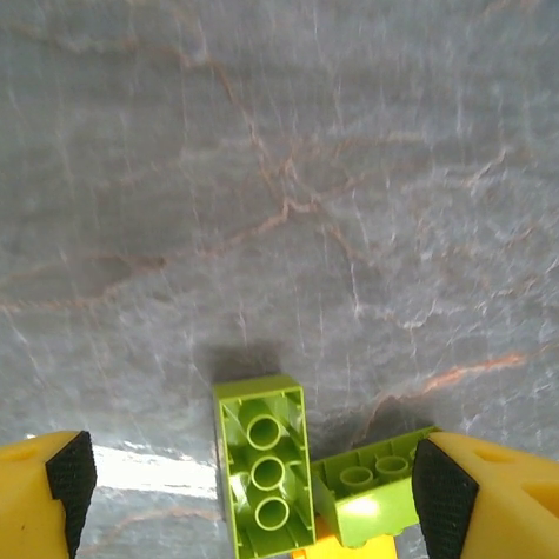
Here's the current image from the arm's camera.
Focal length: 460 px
What would it take, sideways and vertically, for the arm to point at the upturned green brick seen at column 265, row 465? (in millimeters) Format: JSON Use signs: + is left and down.
=> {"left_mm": -4, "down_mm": 69}
